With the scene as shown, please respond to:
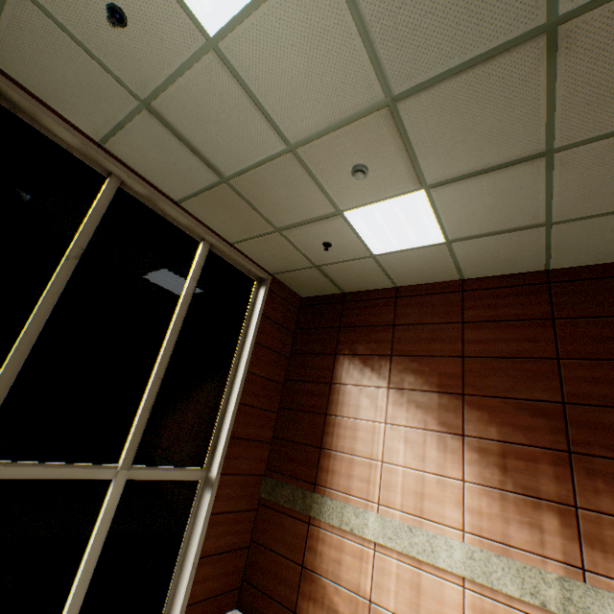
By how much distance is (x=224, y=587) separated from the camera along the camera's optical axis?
4.34m

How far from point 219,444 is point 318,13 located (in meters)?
4.88

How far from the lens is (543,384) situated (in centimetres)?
356

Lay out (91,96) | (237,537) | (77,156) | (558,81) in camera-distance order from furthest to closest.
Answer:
(237,537), (77,156), (91,96), (558,81)

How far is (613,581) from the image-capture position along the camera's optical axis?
8.91ft

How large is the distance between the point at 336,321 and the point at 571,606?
417 centimetres

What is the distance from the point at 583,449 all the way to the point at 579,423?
10.0 inches

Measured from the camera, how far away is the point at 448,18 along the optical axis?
1911 mm

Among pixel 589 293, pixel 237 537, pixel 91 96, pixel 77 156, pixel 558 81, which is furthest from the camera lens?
pixel 237 537

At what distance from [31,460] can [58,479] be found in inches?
13.2

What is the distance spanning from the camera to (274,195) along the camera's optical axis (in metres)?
3.67

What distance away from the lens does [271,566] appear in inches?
175

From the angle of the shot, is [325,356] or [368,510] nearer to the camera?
[368,510]

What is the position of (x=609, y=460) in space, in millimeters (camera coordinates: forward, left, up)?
(3027, -2985, -1509)

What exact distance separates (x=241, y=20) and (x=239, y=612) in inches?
267

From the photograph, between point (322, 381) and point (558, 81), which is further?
point (322, 381)

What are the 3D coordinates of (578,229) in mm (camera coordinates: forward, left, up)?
(3285, -2900, 826)

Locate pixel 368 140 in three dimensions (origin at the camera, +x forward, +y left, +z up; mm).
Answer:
(2777, -560, 1506)

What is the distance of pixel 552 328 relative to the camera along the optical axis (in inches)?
147

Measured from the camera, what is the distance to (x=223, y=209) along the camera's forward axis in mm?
4109

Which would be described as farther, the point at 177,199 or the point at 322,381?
the point at 322,381

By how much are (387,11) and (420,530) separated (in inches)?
192

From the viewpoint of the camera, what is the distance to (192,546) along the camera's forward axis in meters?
4.06
